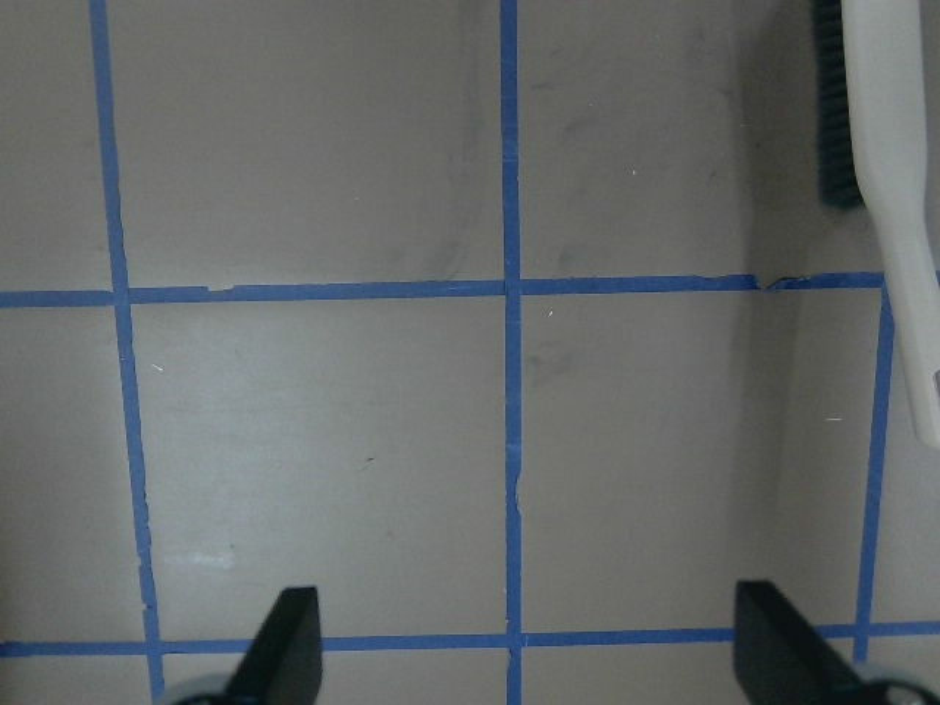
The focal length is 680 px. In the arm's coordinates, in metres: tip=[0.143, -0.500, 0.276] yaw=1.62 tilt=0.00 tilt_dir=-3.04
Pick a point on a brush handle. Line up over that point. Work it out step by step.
Brush handle: pixel (879, 28)
Where the gripper would land: (493, 404)
Gap right in the image ≈ 0.203 m
Gap up in the image ≈ 0.207 m
Image right, in the arm's axes = (cos(yaw), sin(yaw)) = (cos(1.62), sin(1.62)) = (-0.049, 0.999)
Image up, in the arm's axes = (-sin(yaw), cos(yaw)) = (-0.999, -0.049)
Move = gap right · image right + gap up · image up = 0.203 · (-0.049, 0.999) + 0.207 · (-0.999, -0.049) = (-0.217, 0.193) m
Target = tip + move = (0.143, -0.500) + (-0.217, 0.193) = (-0.074, -0.307) m
Length of the move = √((-0.217)² + 0.193²) = 0.290 m
Lined up to begin with (within 0.02 m)? 0.290 ≥ 0.02, so no
